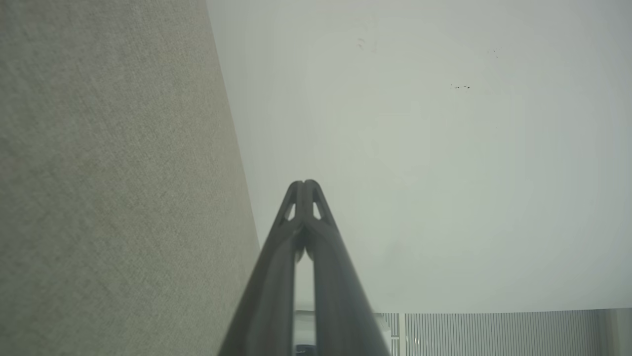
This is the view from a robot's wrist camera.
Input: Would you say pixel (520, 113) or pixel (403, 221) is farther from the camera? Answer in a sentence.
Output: Pixel (403, 221) is further away.
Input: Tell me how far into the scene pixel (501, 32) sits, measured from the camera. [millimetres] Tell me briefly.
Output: Somewhere near 501 mm.
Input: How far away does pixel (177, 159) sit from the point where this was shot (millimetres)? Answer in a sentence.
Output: I'd estimate 229 mm.
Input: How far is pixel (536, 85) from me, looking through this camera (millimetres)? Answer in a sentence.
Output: The depth is 549 mm.
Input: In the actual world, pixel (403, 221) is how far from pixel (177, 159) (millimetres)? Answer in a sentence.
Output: The distance is about 679 mm.
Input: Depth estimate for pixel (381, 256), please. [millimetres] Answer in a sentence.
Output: The depth is 831 mm.
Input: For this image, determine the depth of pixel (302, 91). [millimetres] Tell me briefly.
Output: 584 mm.
